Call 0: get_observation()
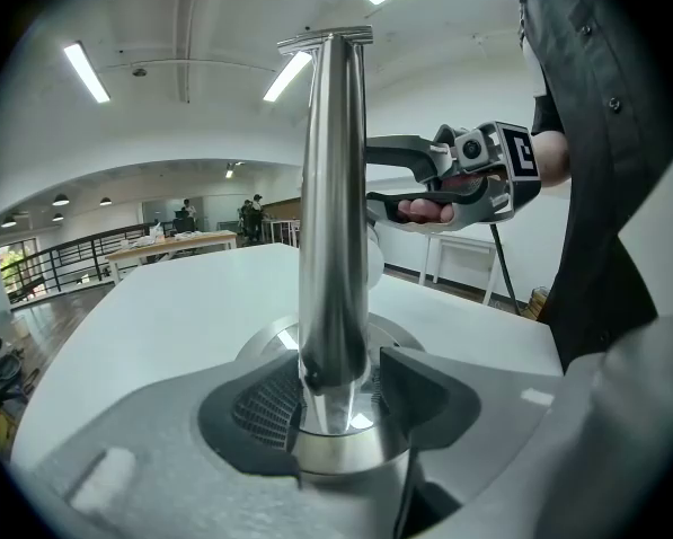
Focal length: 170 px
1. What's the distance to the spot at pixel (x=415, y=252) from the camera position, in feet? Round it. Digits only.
8
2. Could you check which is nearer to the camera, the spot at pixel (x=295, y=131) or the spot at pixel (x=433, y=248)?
spot at pixel (x=433, y=248)
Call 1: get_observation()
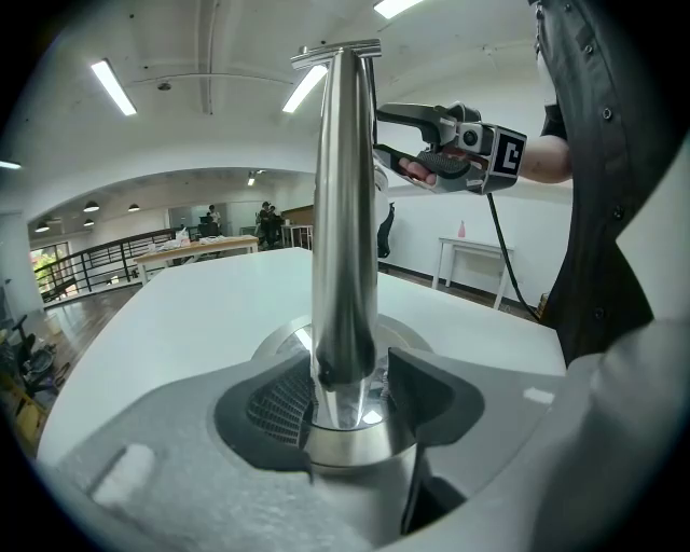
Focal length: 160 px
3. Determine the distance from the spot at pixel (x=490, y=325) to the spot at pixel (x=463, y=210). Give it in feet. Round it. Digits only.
8
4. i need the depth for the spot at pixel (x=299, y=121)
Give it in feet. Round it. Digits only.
10
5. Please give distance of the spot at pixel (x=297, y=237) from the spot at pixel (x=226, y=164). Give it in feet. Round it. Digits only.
9
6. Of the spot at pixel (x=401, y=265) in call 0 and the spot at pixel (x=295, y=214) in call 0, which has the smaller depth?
spot at pixel (x=401, y=265) in call 0
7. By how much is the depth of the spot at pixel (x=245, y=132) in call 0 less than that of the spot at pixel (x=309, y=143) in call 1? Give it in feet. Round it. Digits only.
2
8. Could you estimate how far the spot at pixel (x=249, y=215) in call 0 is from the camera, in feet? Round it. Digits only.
15
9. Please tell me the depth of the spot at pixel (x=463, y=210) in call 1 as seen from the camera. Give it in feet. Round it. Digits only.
6
